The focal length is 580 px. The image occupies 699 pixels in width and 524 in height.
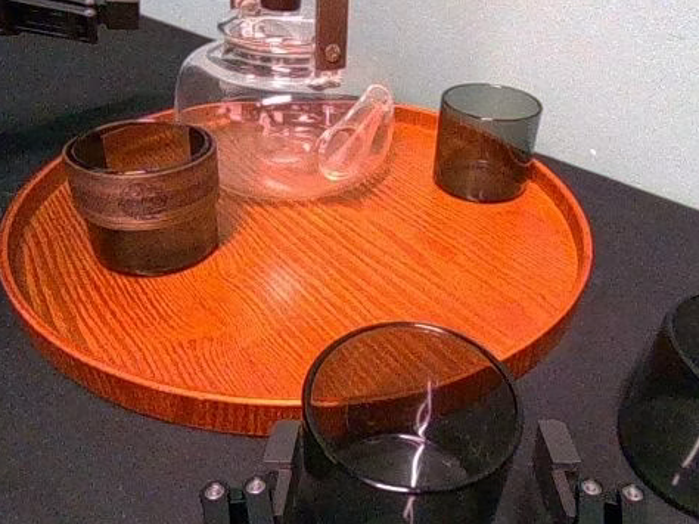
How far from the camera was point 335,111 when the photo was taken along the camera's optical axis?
1.108ft

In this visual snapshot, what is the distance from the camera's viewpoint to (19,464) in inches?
8.62

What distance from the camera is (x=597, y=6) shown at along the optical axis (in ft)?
1.287

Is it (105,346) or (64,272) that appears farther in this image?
(64,272)

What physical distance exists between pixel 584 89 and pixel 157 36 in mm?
499

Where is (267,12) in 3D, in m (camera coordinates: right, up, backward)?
(-0.049, 0.150, -0.354)

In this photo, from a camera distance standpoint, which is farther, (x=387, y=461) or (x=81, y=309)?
(x=81, y=309)

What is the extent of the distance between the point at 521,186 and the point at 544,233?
45 mm

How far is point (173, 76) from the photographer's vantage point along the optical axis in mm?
579

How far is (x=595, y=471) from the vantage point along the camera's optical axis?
214mm

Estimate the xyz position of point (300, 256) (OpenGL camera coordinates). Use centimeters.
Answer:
(-2.7, 0.3, -32.4)

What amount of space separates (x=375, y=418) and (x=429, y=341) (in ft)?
0.135

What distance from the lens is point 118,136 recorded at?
1.057 feet

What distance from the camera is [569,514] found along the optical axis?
0.478ft

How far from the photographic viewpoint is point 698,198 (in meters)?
0.393

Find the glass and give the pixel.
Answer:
(410, 419)

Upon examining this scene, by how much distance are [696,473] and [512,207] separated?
0.705 ft

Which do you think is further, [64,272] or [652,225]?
[652,225]
